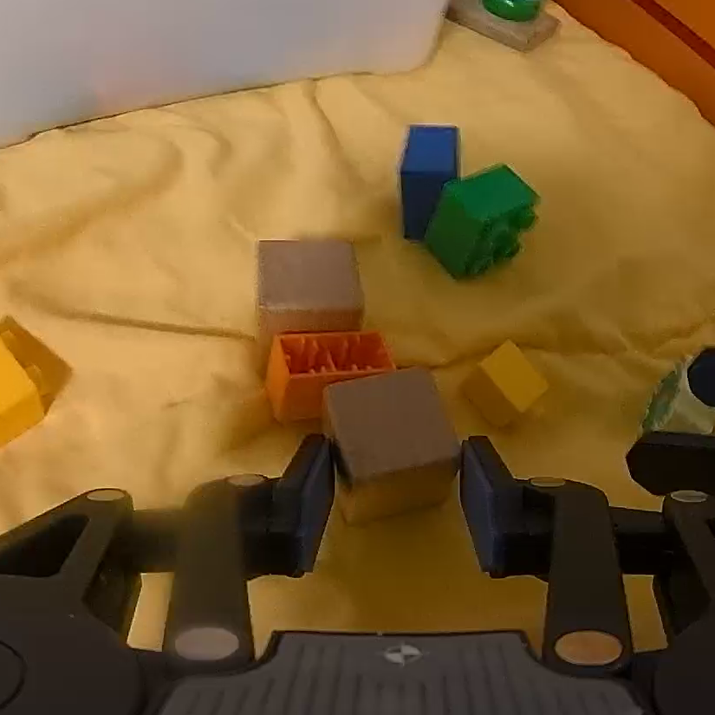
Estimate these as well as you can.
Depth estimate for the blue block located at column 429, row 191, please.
It's about 22.1 cm away.
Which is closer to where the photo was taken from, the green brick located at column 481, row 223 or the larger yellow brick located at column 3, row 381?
The larger yellow brick, I think.
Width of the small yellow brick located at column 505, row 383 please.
2.1 cm wide.
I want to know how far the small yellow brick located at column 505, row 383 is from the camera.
Estimated at 18.1 cm.
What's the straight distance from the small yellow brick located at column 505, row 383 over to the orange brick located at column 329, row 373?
Straight line: 5.1 cm.
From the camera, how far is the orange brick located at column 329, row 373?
I'd say 16.4 cm.
